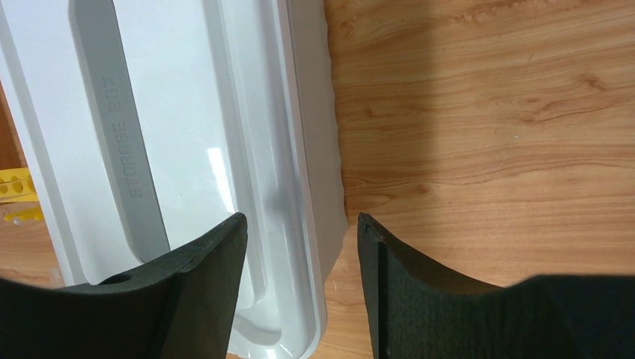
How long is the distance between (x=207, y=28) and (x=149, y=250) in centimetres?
14.1

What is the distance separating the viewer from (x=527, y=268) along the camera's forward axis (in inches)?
10.54

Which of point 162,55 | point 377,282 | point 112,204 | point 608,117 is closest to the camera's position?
point 377,282

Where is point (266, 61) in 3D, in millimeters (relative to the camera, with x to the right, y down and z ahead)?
(-22, -53, 148)

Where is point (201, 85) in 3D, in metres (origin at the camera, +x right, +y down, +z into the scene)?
(-0.056, -0.046, 0.161)

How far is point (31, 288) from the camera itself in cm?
4.0

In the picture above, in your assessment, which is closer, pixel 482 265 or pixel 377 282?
pixel 377 282

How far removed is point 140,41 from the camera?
6.63 inches

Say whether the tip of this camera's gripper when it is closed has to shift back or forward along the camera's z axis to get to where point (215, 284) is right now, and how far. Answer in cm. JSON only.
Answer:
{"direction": "back", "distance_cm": 5.0}

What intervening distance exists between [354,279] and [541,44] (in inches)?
10.10

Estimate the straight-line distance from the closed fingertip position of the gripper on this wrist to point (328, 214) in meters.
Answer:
0.12

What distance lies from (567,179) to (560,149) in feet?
0.08

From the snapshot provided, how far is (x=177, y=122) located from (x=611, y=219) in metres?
0.31

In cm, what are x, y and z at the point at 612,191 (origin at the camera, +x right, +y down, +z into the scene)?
(22.0, 1.0, 23.5)

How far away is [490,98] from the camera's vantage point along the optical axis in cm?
25.2

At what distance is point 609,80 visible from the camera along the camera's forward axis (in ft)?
0.73

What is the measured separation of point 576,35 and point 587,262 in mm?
172

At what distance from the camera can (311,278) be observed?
0.17 meters

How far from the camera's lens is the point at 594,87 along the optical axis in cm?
22.6

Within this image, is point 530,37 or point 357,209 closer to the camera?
point 530,37

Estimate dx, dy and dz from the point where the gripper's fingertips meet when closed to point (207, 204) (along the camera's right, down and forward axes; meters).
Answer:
(-0.053, -0.005, 0.028)

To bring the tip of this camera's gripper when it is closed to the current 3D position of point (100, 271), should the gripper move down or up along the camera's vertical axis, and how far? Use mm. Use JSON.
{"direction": "down", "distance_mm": 49}

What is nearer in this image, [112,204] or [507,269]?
[112,204]

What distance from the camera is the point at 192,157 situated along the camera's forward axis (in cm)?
17.3

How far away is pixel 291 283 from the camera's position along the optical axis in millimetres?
171

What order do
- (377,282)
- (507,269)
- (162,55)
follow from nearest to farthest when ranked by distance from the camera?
(377,282) < (162,55) < (507,269)

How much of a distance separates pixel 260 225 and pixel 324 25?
196mm
